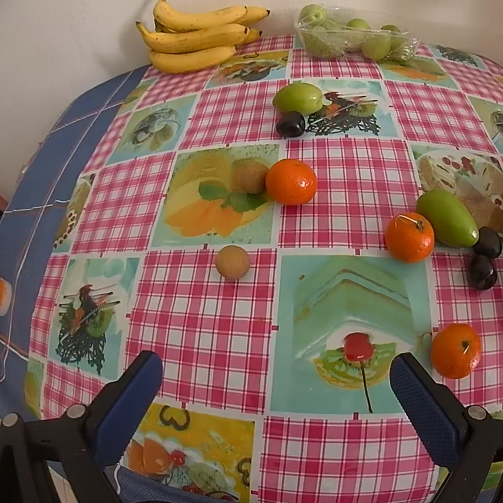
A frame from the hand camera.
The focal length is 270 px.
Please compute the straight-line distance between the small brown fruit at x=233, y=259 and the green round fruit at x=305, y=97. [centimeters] 18.7 cm.
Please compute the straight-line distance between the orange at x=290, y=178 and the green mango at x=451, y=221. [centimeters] 12.7 cm.
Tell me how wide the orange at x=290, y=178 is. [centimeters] 4.0 cm.
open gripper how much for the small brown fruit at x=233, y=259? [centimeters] 2.5 cm.
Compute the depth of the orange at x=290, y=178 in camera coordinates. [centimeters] 20.1 cm.
